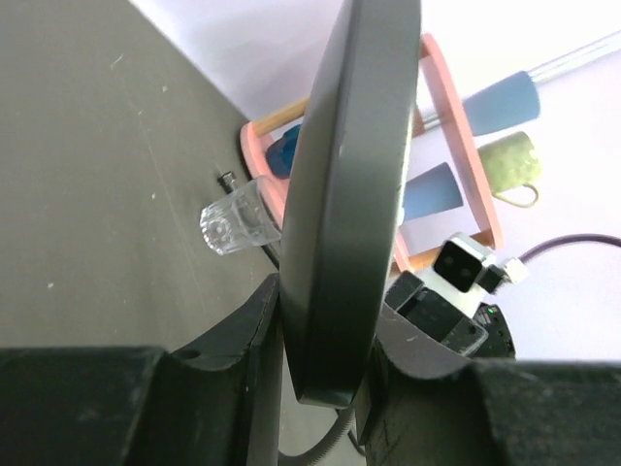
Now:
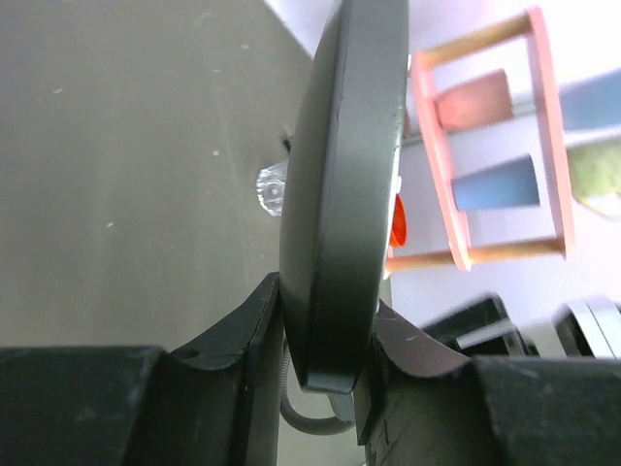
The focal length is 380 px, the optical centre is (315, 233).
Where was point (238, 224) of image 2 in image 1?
[188, 268]
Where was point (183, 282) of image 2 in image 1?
[142, 338]
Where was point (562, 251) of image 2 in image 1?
[491, 244]
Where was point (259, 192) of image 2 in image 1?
[204, 232]
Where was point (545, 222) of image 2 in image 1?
[471, 221]
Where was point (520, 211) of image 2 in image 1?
[445, 215]
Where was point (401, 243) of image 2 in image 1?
hidden
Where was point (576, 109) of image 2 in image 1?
[479, 115]
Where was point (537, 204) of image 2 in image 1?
[461, 205]
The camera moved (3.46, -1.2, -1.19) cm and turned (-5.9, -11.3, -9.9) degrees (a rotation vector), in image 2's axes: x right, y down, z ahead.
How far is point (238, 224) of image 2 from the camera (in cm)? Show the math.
In image 1: (188, 268)
Lens distortion: small
Without the rotation = (188, 268) rotated by (5.9, 11.3, 9.9) degrees = (266, 213)
Parallax in x = 266 - 238 = 28 px
Pixels from centre = 266 - 315 = -49 px
Depth = (focal length * move right - pixels from centre * move ahead) / parallax = (380 * 3.46 - (-49) * (-1.19)) / 28 = (1314.8 - 58.31) / 28 = 1256.49 / 28 = 44.9 cm
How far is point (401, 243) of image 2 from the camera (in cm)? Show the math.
In image 1: hidden, so can't triangulate
Depth by eye: about 73.9 cm
